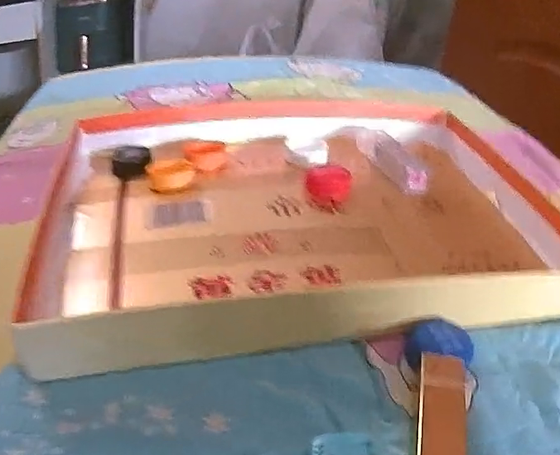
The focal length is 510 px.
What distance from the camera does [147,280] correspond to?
24.9 cm

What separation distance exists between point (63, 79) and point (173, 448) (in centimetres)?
57.8

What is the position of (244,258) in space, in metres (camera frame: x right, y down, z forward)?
(-0.018, 0.016, 0.266)

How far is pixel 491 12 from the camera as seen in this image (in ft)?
3.08

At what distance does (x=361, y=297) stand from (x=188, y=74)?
461 millimetres

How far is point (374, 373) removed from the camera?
205mm

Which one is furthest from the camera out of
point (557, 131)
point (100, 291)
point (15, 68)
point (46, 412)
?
point (15, 68)

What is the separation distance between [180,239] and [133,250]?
0.03 meters

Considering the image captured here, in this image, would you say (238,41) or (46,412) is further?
(238,41)

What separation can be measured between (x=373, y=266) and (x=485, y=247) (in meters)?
0.08

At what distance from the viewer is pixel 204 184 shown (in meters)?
0.33

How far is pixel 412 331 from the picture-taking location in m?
0.22

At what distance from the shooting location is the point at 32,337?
0.586ft

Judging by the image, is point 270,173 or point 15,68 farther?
point 15,68

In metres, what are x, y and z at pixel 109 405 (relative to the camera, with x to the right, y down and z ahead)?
(-0.069, 0.066, 0.185)

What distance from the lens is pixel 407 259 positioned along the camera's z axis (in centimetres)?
27.5

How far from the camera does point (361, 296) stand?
206 millimetres

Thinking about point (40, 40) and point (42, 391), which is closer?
point (42, 391)

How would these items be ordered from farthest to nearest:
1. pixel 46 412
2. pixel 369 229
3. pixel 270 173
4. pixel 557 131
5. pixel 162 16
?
pixel 162 16 > pixel 557 131 > pixel 270 173 > pixel 369 229 > pixel 46 412

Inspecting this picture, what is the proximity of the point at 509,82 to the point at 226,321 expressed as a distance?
35.51 inches

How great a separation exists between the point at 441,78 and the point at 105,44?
132.4cm

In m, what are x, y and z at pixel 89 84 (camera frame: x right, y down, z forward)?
(-0.227, -0.182, 0.568)

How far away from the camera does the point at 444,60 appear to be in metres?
1.13
